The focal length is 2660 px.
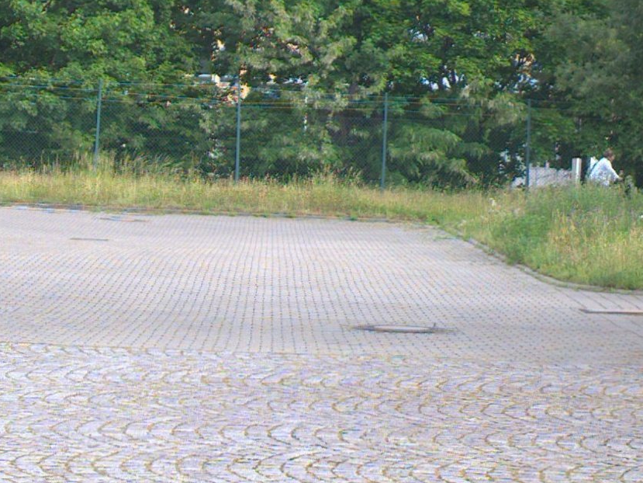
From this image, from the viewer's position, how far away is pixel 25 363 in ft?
53.9

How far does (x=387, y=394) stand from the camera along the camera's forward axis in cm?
1529

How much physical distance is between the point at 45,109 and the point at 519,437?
53.2 meters

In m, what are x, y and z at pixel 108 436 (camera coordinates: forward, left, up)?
(12.71, 1.02, -0.93)

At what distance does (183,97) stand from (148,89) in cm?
131

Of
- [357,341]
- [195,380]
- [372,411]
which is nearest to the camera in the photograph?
[372,411]

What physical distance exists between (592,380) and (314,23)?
49.7m

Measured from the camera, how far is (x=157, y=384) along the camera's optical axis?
15364 millimetres

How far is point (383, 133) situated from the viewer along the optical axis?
231 ft

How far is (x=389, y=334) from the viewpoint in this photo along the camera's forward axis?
20626mm

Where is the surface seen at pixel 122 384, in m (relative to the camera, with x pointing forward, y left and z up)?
(15.32, 1.15, -0.82)

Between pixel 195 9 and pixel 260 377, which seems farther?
pixel 195 9

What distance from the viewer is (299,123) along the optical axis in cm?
6814

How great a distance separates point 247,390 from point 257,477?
3.91 meters

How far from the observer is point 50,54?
68.1m

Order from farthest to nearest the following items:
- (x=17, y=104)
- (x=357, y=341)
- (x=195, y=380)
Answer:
(x=17, y=104) → (x=357, y=341) → (x=195, y=380)

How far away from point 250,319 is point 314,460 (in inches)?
392

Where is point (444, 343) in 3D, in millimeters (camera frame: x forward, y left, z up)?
(19889, -913, -754)

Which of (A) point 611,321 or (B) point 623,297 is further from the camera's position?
(B) point 623,297

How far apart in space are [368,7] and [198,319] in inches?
1756

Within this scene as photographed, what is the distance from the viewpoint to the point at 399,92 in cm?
7033

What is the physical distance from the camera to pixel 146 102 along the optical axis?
67663 millimetres
